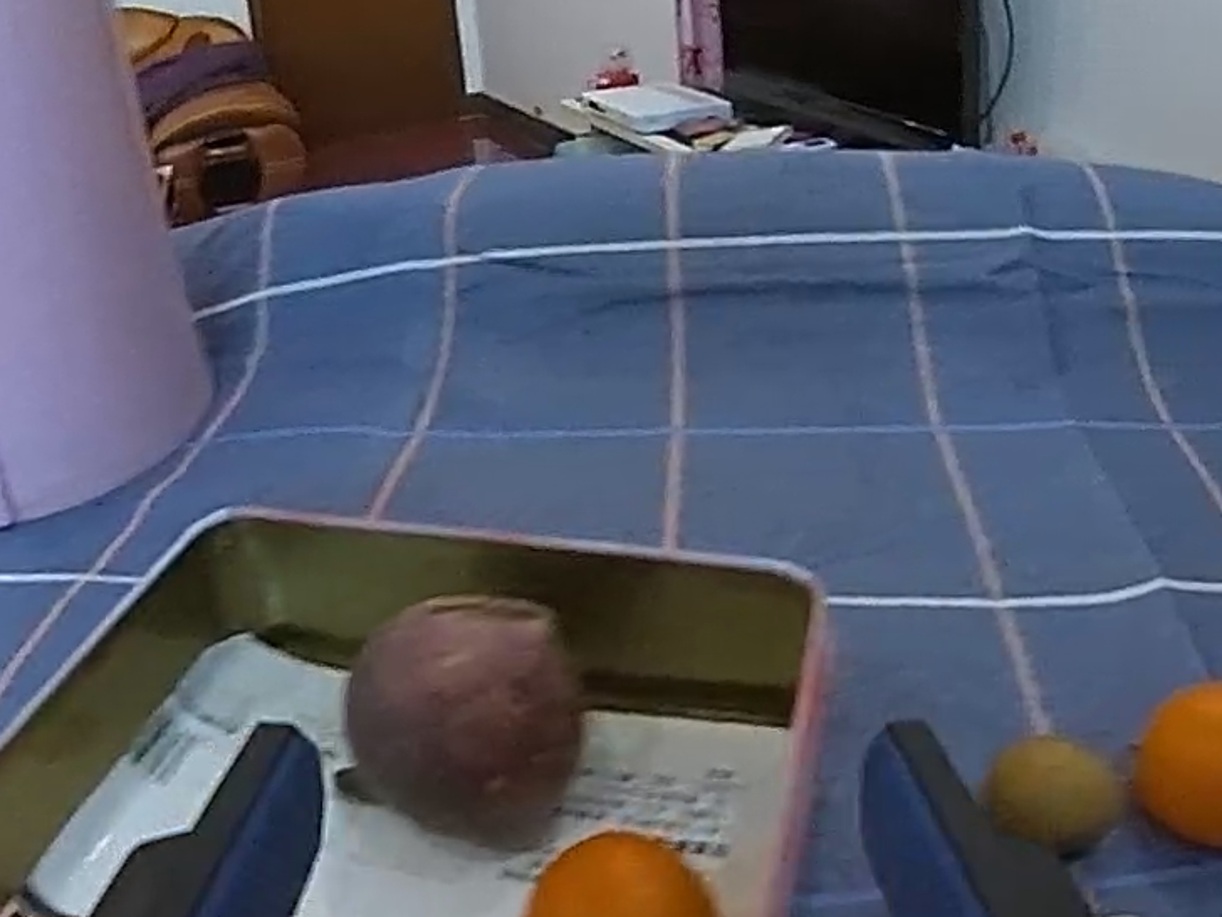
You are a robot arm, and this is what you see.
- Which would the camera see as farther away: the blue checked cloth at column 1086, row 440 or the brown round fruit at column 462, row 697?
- the blue checked cloth
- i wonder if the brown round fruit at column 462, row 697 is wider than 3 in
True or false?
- false
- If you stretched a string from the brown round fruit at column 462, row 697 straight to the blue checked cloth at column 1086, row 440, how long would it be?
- roughly 23.9 cm
